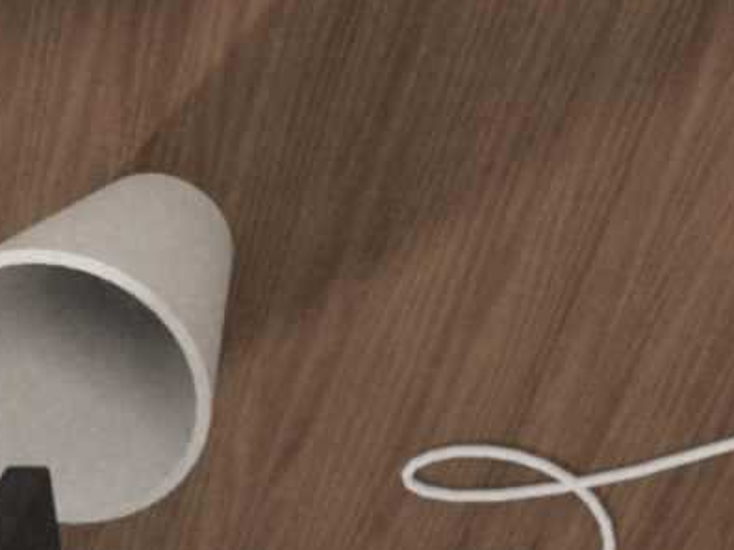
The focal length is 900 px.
distance camera the cup at pixel (x=78, y=349)
I need it in centimetres. Answer in JSON. -> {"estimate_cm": 26.2}
depth check: the point at (x=23, y=462) vs the point at (x=314, y=419), which is farther
Answer in JSON. -> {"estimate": "point at (x=314, y=419)"}
Determine whether the point at (x=694, y=386) or the point at (x=186, y=32) is closer to the camera. Answer in JSON. -> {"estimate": "point at (x=186, y=32)"}
How much distance separates the camera from the point at (x=688, y=423)? I need it in centimetres. Answer in JSON. -> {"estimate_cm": 30.9}
How far from the camera would you say the point at (x=202, y=199) is? I need it in centimetres. Answer in JSON. -> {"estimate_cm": 27.5}
